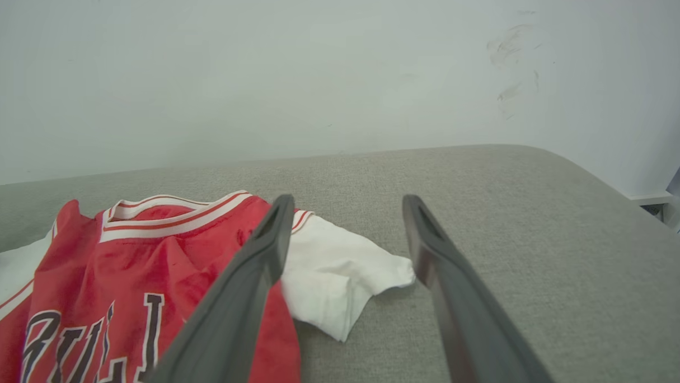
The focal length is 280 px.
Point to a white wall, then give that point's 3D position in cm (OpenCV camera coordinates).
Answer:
(267, 73), at (-13.7, -22.5, 51.3)

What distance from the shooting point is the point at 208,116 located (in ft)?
1.830

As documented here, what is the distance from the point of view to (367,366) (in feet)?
0.519

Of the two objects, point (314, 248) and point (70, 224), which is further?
point (70, 224)

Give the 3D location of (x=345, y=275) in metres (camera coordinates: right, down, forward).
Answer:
(0.003, 0.058, 0.189)

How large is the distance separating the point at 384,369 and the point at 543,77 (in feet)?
2.020

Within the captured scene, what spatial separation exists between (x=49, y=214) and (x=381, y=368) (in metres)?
0.413

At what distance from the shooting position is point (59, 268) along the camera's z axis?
0.685 ft

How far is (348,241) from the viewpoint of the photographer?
220mm

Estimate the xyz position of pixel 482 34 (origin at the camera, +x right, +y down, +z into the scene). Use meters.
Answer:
(0.259, -0.285, 0.477)

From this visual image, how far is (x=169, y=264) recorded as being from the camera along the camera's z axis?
193mm

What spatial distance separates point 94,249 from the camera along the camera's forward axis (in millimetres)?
238

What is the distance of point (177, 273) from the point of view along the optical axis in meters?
0.174

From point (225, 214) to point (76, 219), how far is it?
0.141 meters

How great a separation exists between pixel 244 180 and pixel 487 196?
285 mm

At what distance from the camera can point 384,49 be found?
1.613 ft

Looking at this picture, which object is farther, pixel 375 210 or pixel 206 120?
pixel 206 120

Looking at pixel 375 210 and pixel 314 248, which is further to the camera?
pixel 375 210
